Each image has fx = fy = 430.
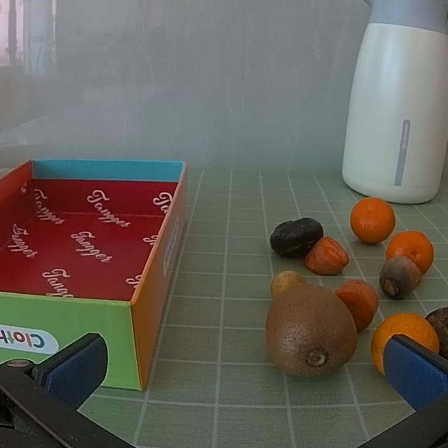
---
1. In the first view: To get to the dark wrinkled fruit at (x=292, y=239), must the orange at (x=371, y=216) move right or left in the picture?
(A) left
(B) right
A
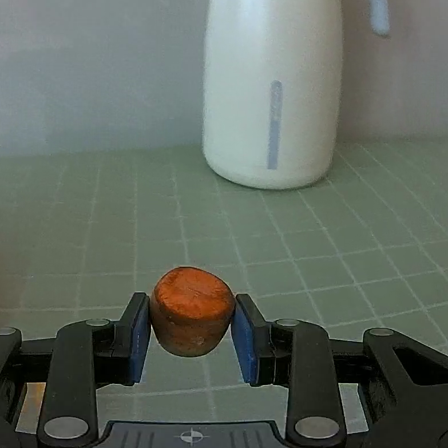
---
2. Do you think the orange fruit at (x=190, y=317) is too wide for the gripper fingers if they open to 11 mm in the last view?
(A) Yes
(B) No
A
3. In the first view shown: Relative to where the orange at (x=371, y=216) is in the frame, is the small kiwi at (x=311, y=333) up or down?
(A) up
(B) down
B
